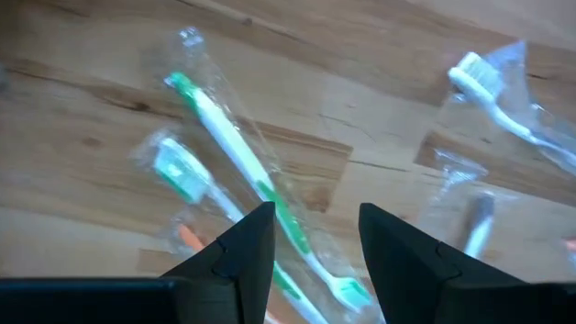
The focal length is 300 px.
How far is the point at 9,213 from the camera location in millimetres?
131

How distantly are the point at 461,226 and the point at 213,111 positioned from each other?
0.175 m

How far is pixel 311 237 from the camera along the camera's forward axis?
174 millimetres

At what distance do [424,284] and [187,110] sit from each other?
11.1cm

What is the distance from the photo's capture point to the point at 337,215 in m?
0.172

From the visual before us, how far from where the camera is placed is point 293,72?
0.429 feet

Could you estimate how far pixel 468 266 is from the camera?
0.059 m

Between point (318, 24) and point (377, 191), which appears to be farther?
point (377, 191)

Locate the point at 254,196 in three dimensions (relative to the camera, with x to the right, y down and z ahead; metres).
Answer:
(-0.017, 0.018, 0.154)

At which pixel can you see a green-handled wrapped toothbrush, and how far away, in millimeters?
(256,180), 151 millimeters

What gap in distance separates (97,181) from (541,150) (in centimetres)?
25.1

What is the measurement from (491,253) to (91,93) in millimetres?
268

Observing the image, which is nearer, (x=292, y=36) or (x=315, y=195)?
(x=292, y=36)

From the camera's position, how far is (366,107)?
14.6 centimetres

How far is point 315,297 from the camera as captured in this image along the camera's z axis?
0.644 ft

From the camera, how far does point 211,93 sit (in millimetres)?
128

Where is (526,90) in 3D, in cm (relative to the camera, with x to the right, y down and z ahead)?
(13.1, -4.0, 16.2)
